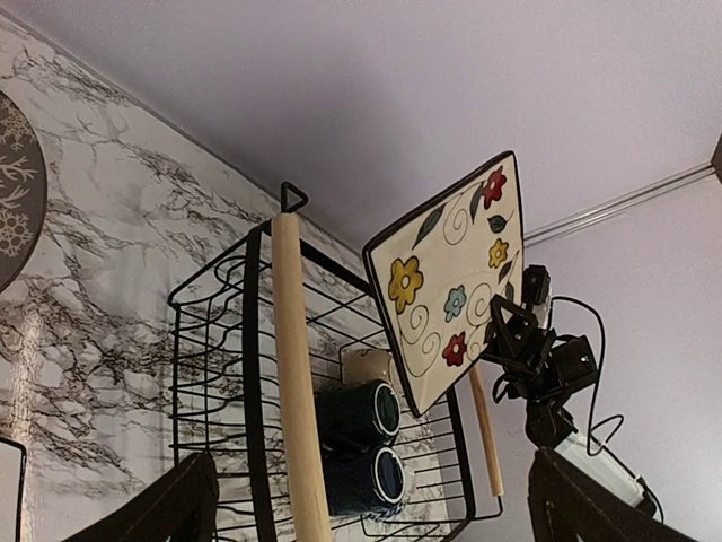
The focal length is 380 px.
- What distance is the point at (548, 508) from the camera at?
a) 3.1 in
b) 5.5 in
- a
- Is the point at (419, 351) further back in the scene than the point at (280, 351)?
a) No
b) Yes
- b
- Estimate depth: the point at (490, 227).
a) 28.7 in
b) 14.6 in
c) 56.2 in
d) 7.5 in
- b
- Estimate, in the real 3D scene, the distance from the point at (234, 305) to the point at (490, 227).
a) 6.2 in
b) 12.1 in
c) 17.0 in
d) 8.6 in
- b
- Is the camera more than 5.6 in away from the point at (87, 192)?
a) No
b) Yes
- b
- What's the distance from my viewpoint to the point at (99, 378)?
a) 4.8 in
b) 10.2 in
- b
